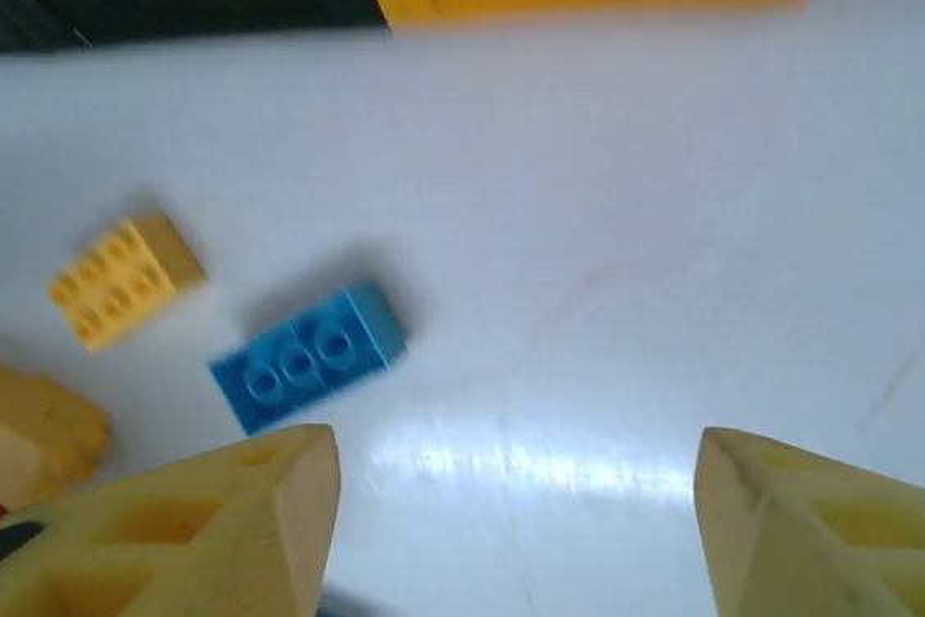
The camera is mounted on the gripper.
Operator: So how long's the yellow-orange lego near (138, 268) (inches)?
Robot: 2.0 inches.
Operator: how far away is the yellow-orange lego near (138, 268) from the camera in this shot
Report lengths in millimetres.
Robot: 235 millimetres.
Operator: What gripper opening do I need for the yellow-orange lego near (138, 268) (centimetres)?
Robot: roughly 3.3 centimetres
